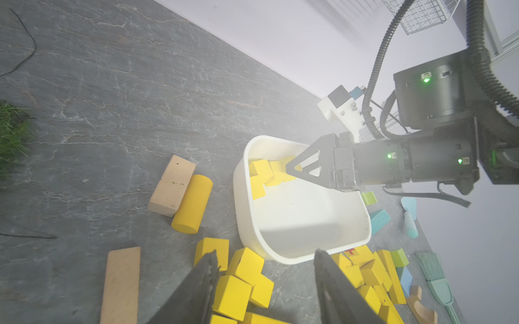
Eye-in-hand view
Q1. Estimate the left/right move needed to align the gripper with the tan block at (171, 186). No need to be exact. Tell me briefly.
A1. Roughly 0.10 metres to the left.

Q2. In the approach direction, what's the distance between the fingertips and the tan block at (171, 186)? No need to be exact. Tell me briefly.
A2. Approx. 0.11 metres.

